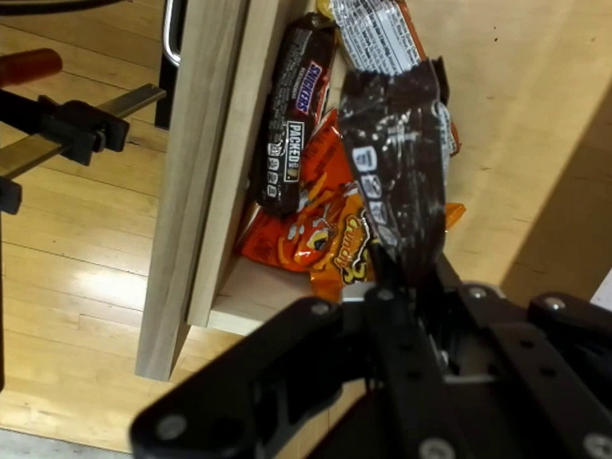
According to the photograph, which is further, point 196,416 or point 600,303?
point 600,303

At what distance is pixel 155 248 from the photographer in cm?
23.7

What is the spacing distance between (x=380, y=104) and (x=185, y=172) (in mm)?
122

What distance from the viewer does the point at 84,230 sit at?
4.042ft

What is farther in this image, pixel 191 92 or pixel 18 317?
pixel 18 317

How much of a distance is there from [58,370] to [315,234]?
144.4 centimetres

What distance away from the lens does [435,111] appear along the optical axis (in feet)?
0.399

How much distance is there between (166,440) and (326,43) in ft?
0.783

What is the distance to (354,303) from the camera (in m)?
0.132

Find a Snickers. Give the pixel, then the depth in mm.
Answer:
(296,121), 283 mm

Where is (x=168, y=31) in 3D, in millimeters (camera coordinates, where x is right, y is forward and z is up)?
(-77, 264, 111)

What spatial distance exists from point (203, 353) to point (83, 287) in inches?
14.93

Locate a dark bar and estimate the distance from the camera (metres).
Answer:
[399, 159], 0.125 metres

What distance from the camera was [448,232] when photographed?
338 millimetres

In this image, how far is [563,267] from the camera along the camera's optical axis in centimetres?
33.7

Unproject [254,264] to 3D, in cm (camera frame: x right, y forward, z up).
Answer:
(-3.6, 32.7, -2.4)

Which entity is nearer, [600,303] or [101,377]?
[600,303]

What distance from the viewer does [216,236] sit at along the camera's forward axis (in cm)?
25.1

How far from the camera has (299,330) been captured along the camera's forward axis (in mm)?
112
